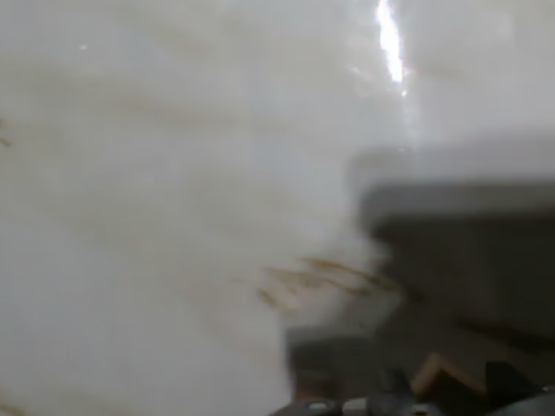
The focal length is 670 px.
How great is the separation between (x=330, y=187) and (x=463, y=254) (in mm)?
65

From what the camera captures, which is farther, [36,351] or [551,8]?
[36,351]

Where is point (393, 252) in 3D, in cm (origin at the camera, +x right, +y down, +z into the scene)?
(5.1, 2.0, 29.2)

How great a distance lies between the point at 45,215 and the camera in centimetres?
31.3

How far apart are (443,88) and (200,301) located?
142 mm

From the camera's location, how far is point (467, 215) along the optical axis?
28.5 centimetres

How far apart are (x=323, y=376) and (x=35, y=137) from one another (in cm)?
16.6

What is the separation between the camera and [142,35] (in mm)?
297

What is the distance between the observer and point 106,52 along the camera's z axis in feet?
0.984

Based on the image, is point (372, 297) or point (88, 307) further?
point (88, 307)

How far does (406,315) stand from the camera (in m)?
0.294

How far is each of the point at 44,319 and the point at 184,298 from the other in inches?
2.62

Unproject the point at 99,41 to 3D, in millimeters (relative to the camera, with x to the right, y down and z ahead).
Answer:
(-76, -72, 300)

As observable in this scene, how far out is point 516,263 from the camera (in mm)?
284

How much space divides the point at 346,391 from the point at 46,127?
17.8cm

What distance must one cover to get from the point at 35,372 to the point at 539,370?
23.0 centimetres

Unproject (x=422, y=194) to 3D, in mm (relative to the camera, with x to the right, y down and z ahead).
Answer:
(63, -6, 287)

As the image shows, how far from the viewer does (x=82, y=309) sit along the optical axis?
12.45 inches

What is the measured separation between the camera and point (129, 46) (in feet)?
0.978

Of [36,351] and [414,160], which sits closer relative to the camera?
[414,160]

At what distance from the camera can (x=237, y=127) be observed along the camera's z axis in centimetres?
29.5
